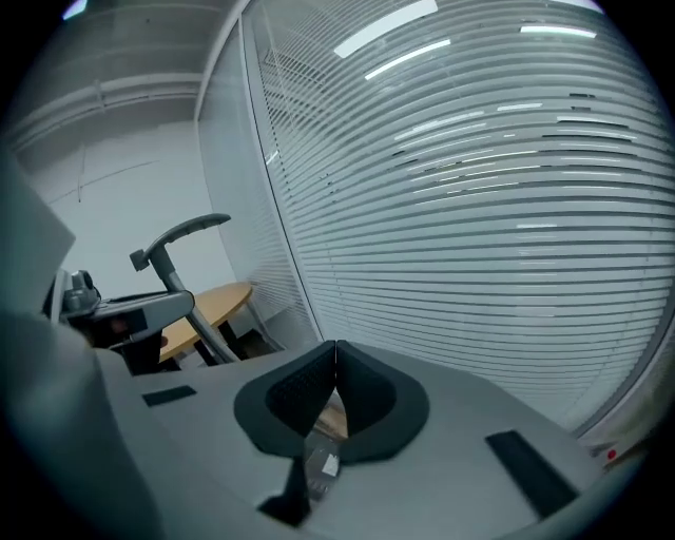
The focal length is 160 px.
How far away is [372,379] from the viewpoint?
0.222 feet

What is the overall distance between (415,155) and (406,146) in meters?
0.02

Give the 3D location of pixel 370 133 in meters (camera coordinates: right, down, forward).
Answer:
(0.051, -0.218, 0.212)

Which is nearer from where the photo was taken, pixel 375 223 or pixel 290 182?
pixel 375 223

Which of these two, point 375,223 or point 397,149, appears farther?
point 375,223

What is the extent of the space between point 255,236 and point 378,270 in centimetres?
54.3

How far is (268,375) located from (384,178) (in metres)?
0.28

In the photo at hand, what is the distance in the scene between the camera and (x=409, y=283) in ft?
0.91

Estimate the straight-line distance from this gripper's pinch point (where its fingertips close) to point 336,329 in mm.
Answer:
409

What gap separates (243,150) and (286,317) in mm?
740

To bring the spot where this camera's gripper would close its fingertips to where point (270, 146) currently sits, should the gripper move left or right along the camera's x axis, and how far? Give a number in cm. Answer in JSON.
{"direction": "left", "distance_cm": 19.0}

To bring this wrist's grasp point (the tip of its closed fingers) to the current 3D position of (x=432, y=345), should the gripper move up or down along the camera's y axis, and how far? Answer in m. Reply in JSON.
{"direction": "down", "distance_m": 0.112}

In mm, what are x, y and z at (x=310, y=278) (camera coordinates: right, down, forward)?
(-87, 36, 477)

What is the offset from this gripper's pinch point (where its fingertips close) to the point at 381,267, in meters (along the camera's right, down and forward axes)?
(0.089, -0.053, 0.199)

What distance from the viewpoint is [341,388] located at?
0.09 meters

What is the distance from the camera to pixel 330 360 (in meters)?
0.09

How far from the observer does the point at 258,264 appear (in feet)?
2.26

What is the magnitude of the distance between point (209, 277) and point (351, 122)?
131.7cm

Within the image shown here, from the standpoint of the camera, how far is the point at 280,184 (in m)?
0.41

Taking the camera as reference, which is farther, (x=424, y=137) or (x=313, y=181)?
(x=313, y=181)

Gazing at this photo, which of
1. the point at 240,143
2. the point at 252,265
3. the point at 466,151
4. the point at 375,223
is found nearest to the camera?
the point at 466,151

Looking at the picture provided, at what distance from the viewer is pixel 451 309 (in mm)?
240

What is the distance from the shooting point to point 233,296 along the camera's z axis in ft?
2.35

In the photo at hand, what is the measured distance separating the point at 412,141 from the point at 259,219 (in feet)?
1.80

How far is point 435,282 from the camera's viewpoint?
24.6 centimetres

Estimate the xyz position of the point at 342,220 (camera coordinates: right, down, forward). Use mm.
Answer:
(6, -97, 325)

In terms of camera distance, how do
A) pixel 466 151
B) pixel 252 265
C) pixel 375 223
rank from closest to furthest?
1. pixel 466 151
2. pixel 375 223
3. pixel 252 265
